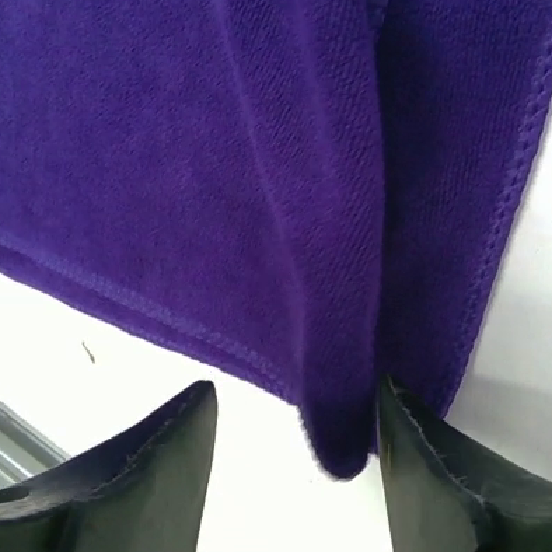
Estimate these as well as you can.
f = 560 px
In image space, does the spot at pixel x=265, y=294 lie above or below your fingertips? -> above
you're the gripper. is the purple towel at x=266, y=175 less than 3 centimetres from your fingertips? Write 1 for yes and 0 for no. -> 0
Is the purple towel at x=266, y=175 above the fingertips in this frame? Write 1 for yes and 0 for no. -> 1
